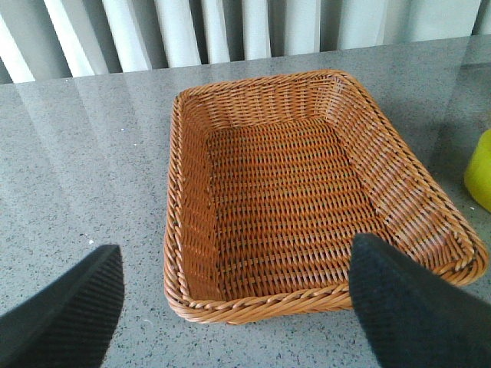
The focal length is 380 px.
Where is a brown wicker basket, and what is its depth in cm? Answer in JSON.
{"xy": [288, 165], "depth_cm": 45.2}
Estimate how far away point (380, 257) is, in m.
0.090
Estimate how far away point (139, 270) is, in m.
0.365
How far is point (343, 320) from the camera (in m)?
0.314
